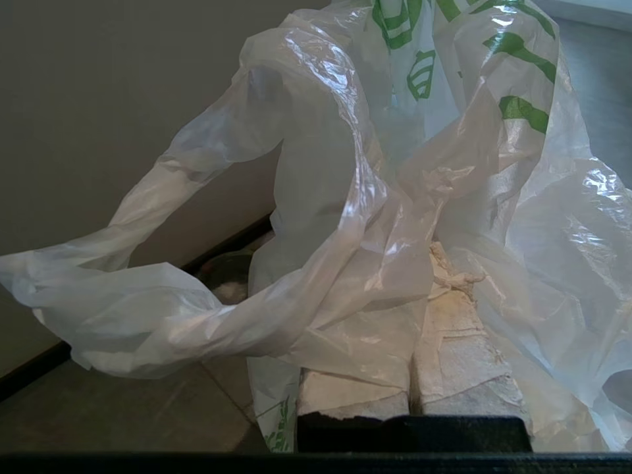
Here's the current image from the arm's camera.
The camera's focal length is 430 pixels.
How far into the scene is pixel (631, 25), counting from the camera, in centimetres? 198.6 centimetres, roughly.
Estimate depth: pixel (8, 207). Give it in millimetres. 738 millimetres from the camera.
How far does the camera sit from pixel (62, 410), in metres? That's 0.853 metres.
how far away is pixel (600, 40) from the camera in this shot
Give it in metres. Around 1.906 metres.
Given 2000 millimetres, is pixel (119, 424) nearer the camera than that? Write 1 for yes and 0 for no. 1
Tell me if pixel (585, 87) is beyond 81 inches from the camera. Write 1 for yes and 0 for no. 0
